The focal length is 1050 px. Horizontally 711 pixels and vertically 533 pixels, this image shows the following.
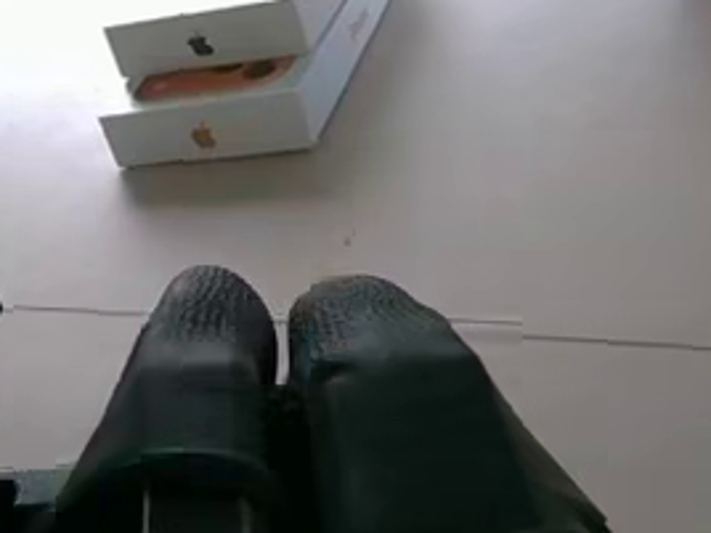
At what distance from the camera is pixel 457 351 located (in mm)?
77

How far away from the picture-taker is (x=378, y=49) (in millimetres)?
470

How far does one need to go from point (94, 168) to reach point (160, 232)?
74mm

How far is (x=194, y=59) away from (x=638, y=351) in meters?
0.216

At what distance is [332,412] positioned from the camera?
70mm

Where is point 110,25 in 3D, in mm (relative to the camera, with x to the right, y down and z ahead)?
(-99, -98, 413)

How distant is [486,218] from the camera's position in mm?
347

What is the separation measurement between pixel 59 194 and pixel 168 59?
0.074m

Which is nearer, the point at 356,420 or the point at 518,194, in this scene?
the point at 356,420

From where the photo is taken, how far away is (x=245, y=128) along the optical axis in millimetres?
412

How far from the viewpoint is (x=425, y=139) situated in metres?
0.396

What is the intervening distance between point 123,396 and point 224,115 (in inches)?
13.69

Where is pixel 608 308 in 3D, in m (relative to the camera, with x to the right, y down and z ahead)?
(0.067, 0.011, 0.300)

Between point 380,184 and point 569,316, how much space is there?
4.00 inches

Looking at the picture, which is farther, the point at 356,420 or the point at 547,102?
the point at 547,102

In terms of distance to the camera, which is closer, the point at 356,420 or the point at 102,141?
the point at 356,420

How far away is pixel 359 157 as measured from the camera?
0.397 meters

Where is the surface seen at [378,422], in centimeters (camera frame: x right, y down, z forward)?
(0.1, 1.0, 6.8)

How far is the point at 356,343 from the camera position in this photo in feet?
0.258

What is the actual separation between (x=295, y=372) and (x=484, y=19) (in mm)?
402

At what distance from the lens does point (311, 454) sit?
0.226 ft
